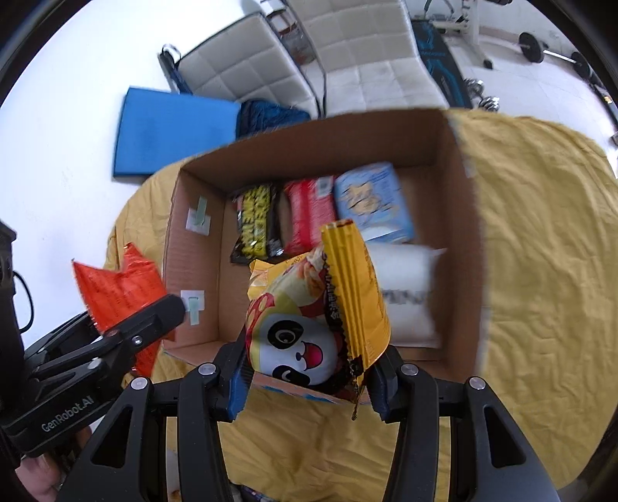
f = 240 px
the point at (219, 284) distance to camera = 35.3 cm
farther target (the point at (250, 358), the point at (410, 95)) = the point at (410, 95)
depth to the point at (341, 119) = 19.7 cm
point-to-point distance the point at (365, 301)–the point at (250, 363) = 5.4 cm
